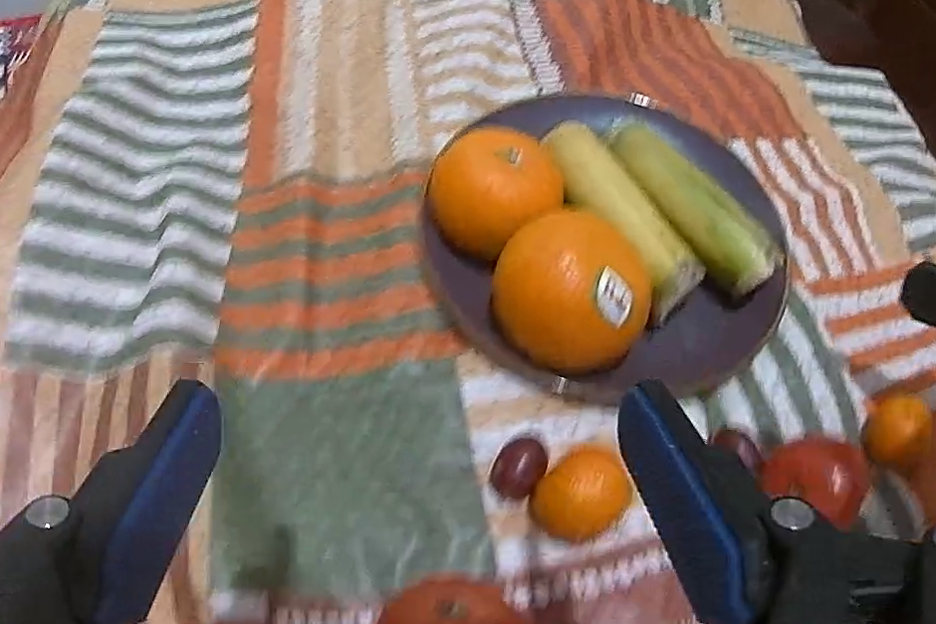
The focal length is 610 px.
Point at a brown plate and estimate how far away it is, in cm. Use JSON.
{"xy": [710, 336], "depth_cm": 26.2}
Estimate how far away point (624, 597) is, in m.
0.186
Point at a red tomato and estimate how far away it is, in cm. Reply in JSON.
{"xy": [826, 471], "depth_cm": 18.1}
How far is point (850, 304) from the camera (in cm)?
27.3
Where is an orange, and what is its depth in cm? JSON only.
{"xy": [495, 179], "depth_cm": 27.1}
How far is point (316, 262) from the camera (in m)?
0.297
